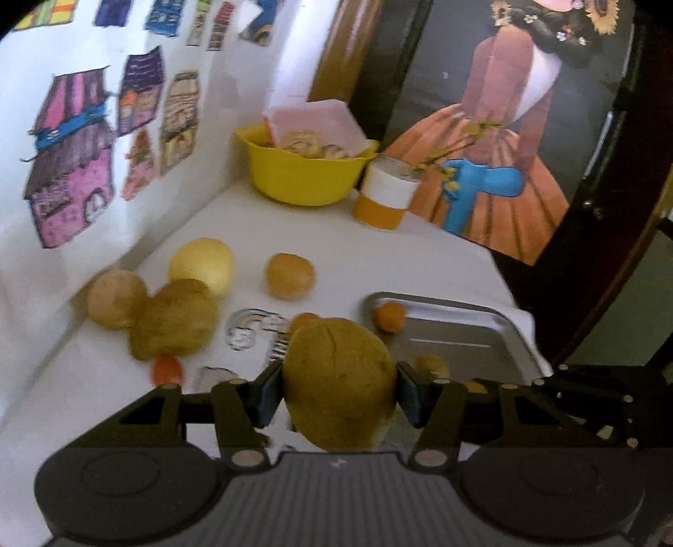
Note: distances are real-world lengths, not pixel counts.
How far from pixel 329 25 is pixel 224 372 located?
0.568 metres

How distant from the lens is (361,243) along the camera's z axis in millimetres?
428

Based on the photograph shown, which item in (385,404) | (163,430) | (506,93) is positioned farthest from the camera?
(506,93)

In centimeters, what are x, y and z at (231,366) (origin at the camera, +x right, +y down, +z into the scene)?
(-7.9, 5.6, 21.7)

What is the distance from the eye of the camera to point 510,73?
55.5 cm

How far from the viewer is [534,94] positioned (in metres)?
0.572

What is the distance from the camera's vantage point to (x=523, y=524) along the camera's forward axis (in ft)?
0.113

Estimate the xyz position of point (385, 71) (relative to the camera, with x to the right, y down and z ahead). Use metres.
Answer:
(0.112, -0.533, 0.613)

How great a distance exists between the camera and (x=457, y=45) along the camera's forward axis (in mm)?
540

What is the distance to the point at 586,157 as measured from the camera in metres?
0.635

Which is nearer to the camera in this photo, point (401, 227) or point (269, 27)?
point (269, 27)

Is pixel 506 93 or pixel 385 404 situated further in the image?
pixel 506 93

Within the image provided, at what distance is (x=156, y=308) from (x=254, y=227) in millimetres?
222

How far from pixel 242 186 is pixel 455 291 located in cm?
36.1

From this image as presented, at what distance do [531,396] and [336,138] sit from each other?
17.24 inches

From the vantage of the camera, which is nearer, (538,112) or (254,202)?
(254,202)

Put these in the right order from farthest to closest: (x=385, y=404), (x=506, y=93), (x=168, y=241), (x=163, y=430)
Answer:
(x=506, y=93) → (x=168, y=241) → (x=385, y=404) → (x=163, y=430)

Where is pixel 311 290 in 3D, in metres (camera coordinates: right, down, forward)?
(-0.027, -0.001, 0.317)

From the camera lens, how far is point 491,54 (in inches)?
21.13

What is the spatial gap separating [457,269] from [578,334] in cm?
62.4

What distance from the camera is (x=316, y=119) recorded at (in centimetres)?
41.2

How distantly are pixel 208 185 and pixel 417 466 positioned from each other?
1.382ft

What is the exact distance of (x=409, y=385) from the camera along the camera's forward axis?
120 mm
